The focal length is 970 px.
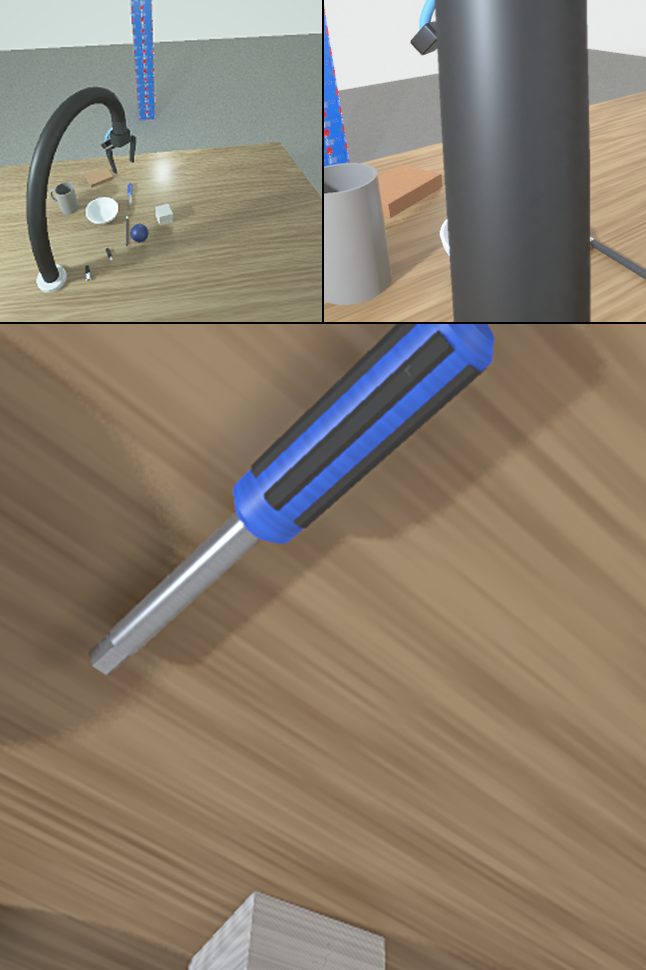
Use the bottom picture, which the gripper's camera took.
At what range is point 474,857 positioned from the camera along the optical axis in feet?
1.020

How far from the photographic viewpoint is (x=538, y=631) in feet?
0.820

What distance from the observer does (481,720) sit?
0.271 metres

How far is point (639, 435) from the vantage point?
213 mm

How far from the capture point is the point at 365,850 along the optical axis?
31.0cm

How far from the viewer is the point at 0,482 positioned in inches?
8.92

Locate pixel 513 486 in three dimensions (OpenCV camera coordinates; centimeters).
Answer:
(4.4, -3.7, 22.3)

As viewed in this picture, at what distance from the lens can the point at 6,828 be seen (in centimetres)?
30.9

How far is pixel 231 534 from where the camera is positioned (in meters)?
0.218

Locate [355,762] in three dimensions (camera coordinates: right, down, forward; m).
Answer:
(0.010, 0.034, 0.284)

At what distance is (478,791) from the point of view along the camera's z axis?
0.290m
